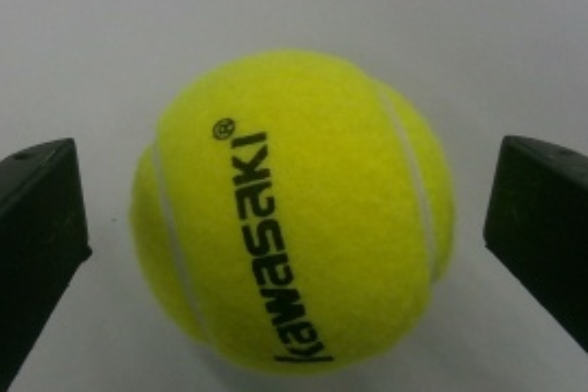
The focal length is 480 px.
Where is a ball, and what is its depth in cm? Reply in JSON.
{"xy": [292, 209], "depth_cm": 7.5}
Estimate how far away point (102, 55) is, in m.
0.154
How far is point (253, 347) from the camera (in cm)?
8.2
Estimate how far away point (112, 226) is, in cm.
14.1
